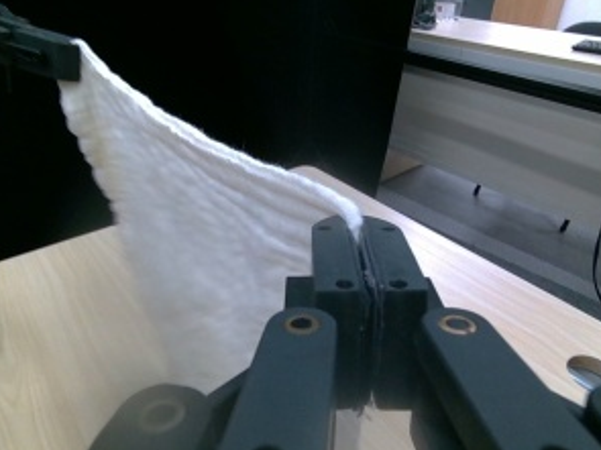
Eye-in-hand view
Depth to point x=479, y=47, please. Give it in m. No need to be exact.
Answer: Roughly 1.49m.
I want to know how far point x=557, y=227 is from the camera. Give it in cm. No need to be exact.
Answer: It's 185cm away.
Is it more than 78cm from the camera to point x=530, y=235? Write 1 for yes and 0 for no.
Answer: 1
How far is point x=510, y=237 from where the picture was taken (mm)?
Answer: 1794mm from the camera.
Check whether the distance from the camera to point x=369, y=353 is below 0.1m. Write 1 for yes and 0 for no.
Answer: 1
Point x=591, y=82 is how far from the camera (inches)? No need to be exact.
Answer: 49in, roughly.
